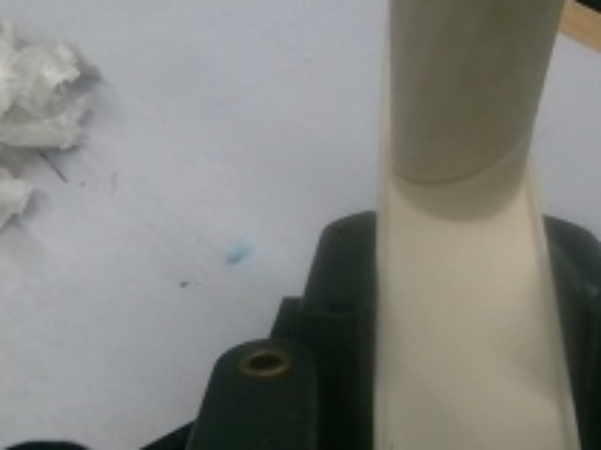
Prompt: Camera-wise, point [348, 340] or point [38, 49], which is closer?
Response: Point [348, 340]

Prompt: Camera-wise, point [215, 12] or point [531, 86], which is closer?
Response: Point [531, 86]

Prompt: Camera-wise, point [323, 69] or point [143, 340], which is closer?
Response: Point [143, 340]

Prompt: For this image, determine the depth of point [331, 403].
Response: 7.9 cm

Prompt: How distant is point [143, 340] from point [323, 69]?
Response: 17.8 cm

